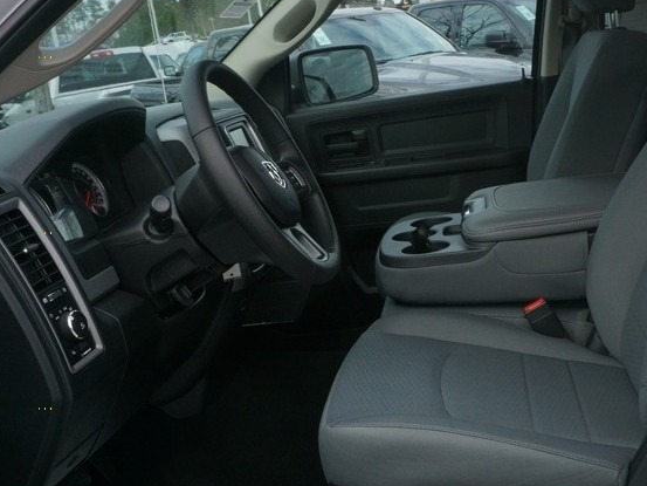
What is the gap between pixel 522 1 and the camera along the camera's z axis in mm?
2941

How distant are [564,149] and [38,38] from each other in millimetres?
1544

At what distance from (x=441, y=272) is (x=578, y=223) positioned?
344mm

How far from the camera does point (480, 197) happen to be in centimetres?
230

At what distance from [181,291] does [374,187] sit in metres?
1.23

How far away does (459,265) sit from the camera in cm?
204

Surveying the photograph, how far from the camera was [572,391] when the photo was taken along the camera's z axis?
152cm

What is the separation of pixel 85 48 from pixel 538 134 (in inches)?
67.3

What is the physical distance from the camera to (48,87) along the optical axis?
1.99 meters

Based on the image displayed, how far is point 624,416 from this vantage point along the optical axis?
1.42 m

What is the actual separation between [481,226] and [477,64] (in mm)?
1145

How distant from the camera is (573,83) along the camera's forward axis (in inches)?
97.7

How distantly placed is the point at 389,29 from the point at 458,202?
2.09 feet

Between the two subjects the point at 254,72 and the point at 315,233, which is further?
the point at 254,72

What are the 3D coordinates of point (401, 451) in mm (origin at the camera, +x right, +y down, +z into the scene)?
(125, 332, 1350)

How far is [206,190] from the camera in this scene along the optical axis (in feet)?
5.93

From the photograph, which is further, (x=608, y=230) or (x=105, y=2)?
(x=608, y=230)

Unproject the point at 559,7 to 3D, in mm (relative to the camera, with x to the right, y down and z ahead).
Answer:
(821, -816, 2940)

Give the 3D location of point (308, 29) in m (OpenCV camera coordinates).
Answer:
(-0.05, -0.70, 2.86)

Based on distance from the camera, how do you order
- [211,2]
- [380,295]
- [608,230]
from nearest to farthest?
[608,230]
[211,2]
[380,295]

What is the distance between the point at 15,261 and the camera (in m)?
1.41

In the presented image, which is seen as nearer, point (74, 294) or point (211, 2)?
point (74, 294)

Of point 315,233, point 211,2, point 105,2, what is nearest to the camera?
point 105,2
